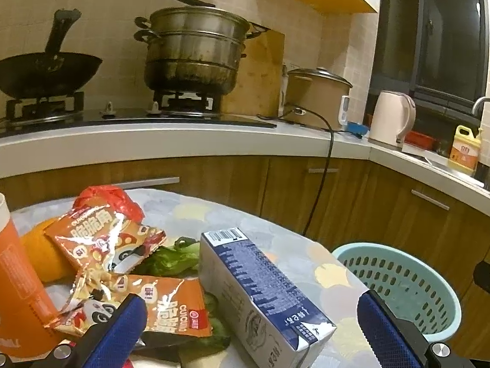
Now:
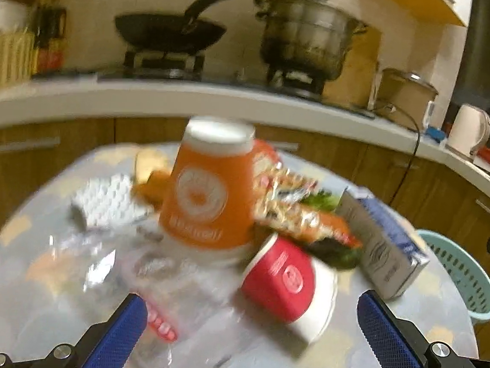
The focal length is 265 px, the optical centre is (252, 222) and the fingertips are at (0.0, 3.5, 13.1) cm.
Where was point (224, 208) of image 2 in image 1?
out of view
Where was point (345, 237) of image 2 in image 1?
[195, 316]
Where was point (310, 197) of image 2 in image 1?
[154, 258]
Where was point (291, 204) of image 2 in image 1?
[121, 275]
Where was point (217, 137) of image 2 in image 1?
out of view
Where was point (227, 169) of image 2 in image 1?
out of view
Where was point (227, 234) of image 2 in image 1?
[25, 340]
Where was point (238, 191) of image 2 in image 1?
[4, 290]
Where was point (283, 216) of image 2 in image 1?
[109, 294]
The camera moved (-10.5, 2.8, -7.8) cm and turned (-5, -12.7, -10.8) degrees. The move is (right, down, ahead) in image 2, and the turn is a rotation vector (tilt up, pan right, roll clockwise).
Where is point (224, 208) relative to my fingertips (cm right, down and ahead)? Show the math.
In image 1: out of view, so can't triangulate
Depth by eye ≈ 20.3 cm
Right of the camera = (x − centre x) × depth ÷ focal length = (224 − 252) × 20.3 ÷ 265 = -2.1 cm
Down from the camera = (y − centre y) × depth ÷ focal length = (208 − 222) × 20.3 ÷ 265 = -1.1 cm
From the fingertips = (right, down, depth) − fingertips = (-2.1, -1.1, 20.3) − (0.0, 3.5, 13.1) = (-2.1, -4.6, 7.2) cm
Between the fingers? no
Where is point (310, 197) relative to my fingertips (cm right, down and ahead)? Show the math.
In image 1: (154, 258)
Lens distortion: small
With the camera's turn undone = (154, 258) rotated by (5, 12.7, 10.8) degrees = (214, 221)
Shift in x = 214 − 310 = -96 px
Pixels from centre = 214 − 252 = -38 px
Depth = (focal length × move right − pixels from centre × move ahead) ÷ shift = (265 × (-10.5) − (-38) × (-7.8)) ÷ (-96) = (-2782.5 − 296.4) ÷ (-96) = -3078.9 ÷ (-96) = 32.1 cm
Right of the camera = (x − centre x) × depth ÷ focal length = (310 − 252) × 32.1 ÷ 265 = 7.0 cm
Down from the camera = (y − centre y) × depth ÷ focal length = (197 − 222) × 32.1 ÷ 265 = -3.0 cm
From the fingertips = (right, down, depth) − fingertips = (7.0, -3.0, 32.1) − (0.0, 3.5, 13.1) = (7.0, -6.5, 19.0) cm
Between the fingers? no
